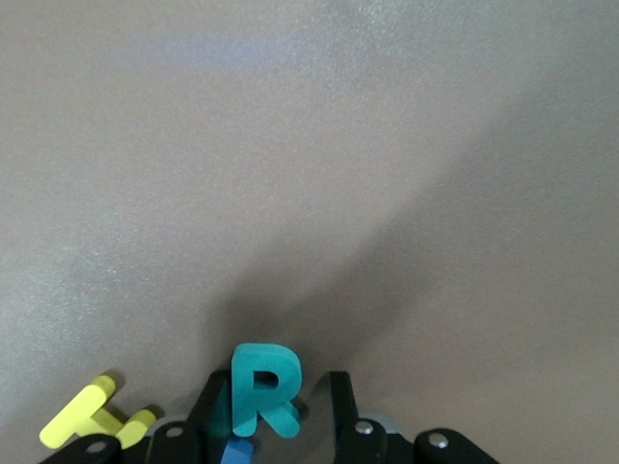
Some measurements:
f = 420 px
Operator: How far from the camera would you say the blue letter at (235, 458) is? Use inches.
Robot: That's 6.0 in.
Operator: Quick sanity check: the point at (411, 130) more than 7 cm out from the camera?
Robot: yes
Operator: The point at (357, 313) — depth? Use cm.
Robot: About 15.3 cm.
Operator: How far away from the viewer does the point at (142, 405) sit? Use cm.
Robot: 15.7 cm, roughly.
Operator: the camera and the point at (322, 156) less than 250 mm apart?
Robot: yes
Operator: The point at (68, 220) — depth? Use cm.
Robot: The camera is 14.4 cm from the point at (68, 220).
